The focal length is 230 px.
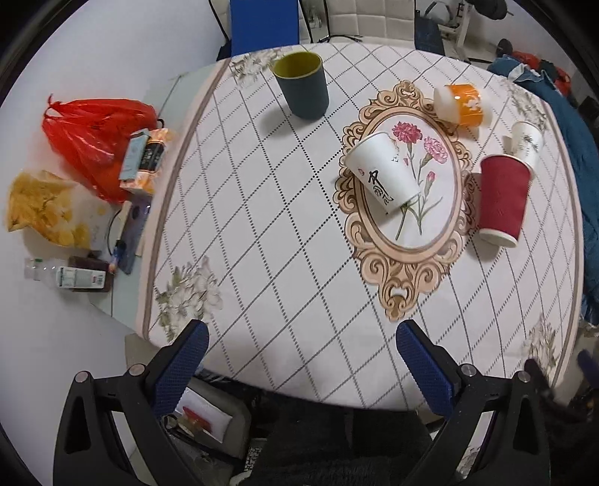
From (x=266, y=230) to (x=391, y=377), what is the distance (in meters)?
0.281

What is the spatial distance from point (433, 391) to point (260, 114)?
454mm

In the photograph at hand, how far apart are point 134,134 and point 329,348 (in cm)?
55.1

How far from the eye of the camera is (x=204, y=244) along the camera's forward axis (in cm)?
35.7

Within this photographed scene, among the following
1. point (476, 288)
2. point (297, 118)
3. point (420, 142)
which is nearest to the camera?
point (476, 288)

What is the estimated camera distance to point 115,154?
1.158 ft

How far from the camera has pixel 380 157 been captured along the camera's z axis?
0.245m

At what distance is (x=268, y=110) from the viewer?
0.364 meters

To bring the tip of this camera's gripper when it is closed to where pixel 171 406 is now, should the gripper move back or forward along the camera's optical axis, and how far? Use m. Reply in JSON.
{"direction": "back", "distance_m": 0.060}

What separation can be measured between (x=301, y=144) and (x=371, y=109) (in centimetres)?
13.9

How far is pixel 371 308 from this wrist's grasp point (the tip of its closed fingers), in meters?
0.190

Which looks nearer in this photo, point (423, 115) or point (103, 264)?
point (423, 115)

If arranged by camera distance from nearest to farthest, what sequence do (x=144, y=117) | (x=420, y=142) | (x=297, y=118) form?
(x=420, y=142), (x=297, y=118), (x=144, y=117)

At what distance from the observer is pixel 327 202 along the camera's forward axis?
320 mm

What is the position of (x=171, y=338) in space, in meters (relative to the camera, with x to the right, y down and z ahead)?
(-0.238, 0.157, 0.352)

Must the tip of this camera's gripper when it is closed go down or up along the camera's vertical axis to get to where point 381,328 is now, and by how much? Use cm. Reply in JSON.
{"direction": "down", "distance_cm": 6.5}

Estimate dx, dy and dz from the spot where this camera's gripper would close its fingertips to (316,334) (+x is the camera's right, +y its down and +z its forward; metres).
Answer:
(0.021, 0.076, 0.172)

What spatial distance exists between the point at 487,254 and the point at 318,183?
0.281 m

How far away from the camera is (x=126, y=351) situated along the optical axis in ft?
1.896

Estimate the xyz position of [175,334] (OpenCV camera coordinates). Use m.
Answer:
(-0.227, 0.145, 0.352)

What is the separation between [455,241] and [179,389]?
345 millimetres

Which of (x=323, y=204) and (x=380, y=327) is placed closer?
(x=380, y=327)

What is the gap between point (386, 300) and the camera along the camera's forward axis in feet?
0.943

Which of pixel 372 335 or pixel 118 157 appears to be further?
pixel 118 157

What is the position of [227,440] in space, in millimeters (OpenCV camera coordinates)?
(-267, 673, 591)

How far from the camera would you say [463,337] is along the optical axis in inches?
9.99

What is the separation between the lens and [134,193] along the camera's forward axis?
405mm
